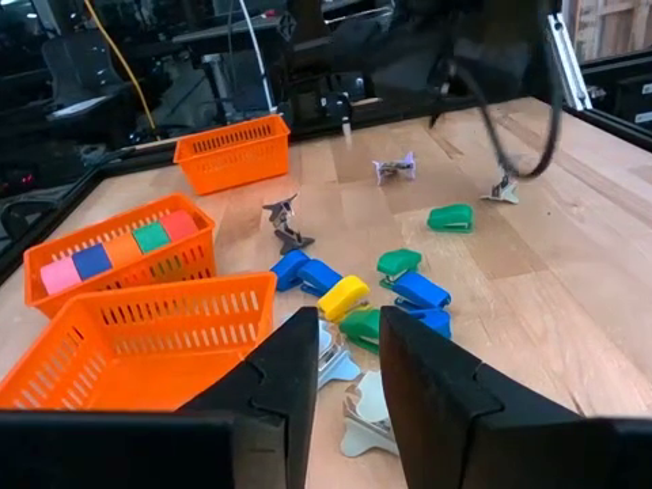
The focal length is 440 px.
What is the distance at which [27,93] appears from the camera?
210.8 cm

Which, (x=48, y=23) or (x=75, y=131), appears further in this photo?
(x=48, y=23)

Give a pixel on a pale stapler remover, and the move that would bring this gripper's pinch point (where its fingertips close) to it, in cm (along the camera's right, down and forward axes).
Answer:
(363, 416), offset (1.3, 6.2, 10.1)

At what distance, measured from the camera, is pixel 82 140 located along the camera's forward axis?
2.280m

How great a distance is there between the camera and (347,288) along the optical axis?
1.074 ft

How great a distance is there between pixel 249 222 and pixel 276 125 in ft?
0.658

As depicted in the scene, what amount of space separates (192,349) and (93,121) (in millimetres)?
2202

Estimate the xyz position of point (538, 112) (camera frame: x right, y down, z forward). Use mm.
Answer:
(310, -194, 657)

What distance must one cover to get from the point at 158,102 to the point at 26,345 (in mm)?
2661

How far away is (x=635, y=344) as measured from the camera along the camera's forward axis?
0.272 m

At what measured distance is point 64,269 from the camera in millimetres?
342

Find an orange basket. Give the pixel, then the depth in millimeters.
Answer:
(194,223), 399 millimeters

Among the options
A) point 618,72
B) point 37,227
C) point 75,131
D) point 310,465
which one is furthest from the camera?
point 75,131

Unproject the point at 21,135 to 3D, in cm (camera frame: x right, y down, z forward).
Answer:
(-148.0, -53.1, 205.1)

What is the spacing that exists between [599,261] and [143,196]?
0.563 meters

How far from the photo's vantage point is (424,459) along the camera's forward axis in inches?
2.97

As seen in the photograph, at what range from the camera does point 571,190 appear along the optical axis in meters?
0.444

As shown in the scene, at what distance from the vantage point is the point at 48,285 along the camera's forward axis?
1.084 ft

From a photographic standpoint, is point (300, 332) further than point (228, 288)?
No
